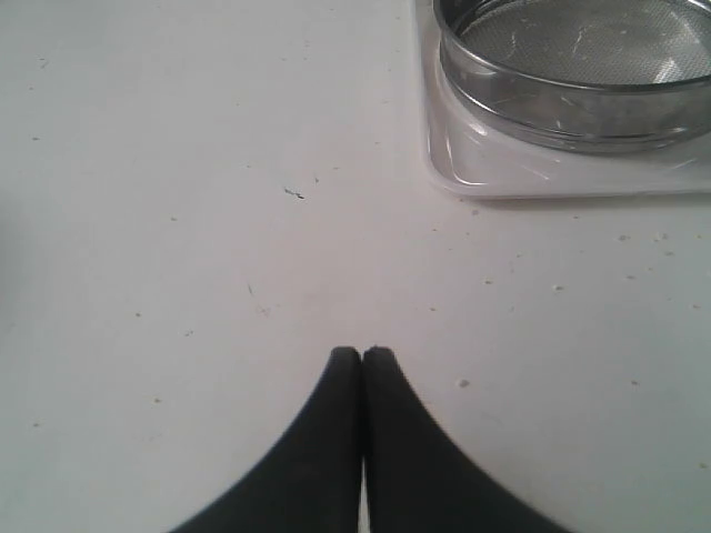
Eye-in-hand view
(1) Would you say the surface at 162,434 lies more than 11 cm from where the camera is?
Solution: yes
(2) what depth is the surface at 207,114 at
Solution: Approximately 37.2 cm.
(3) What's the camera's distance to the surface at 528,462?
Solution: The surface at 528,462 sits about 20.7 cm away.
